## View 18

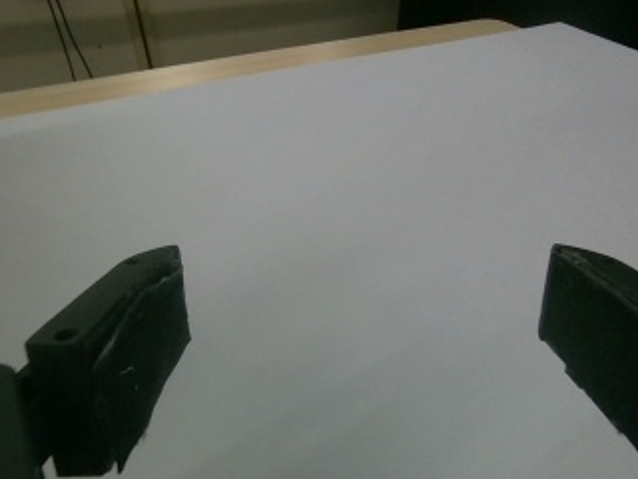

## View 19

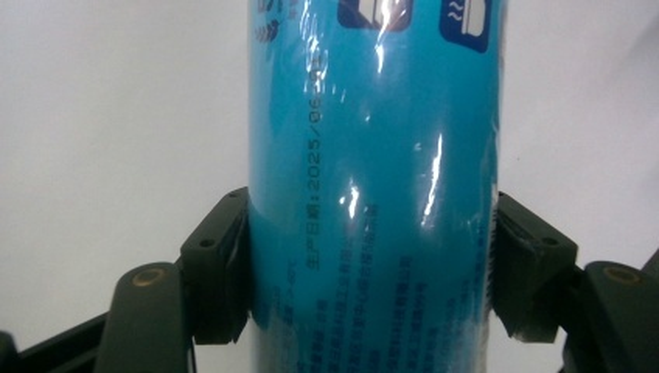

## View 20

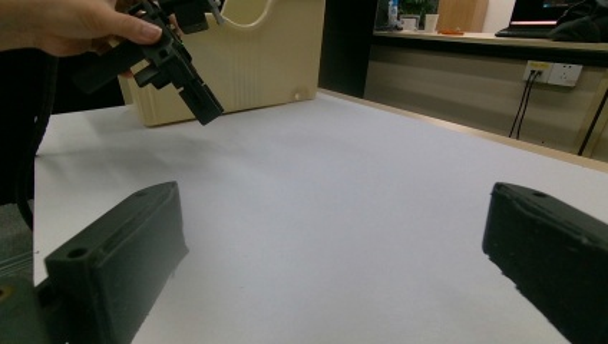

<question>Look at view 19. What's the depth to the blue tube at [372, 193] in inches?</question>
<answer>2.4in</answer>
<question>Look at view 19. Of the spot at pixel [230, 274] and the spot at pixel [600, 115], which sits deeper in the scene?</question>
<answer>The spot at pixel [600, 115]</answer>
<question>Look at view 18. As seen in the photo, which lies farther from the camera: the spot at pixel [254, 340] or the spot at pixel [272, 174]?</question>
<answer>The spot at pixel [272, 174]</answer>
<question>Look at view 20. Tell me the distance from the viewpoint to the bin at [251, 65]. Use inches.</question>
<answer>20.1in</answer>
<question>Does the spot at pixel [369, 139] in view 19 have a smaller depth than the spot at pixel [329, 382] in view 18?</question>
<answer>Yes</answer>
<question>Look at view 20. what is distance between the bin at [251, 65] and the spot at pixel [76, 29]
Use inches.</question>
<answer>10.3in</answer>
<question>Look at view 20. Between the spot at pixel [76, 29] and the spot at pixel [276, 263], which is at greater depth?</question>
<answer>The spot at pixel [76, 29]</answer>
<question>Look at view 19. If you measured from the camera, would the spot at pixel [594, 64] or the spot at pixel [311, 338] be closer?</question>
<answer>The spot at pixel [311, 338]</answer>
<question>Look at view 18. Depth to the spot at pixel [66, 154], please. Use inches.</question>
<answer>11.1in</answer>
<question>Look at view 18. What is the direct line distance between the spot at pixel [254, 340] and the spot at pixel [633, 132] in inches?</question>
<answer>13.0in</answer>
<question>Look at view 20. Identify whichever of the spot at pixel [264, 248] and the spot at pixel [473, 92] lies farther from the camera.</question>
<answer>The spot at pixel [473, 92]</answer>
